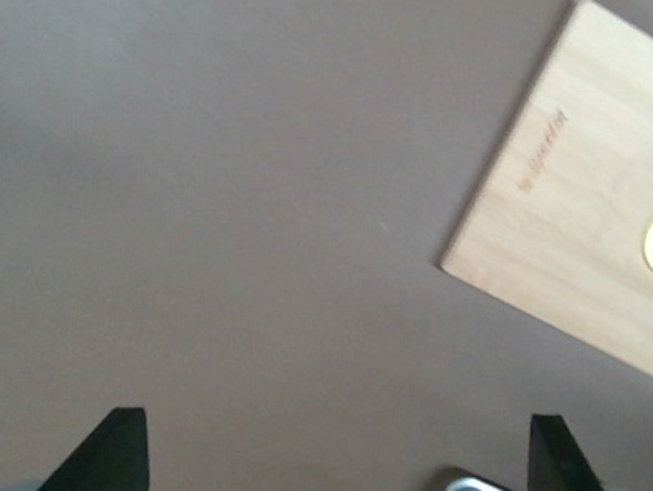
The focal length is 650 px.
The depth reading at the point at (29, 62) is 48.1 centimeters.
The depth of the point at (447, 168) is 50.9 centimeters.
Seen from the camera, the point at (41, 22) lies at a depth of 47.7 centimeters.
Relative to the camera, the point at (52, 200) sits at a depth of 49.6 centimeters.
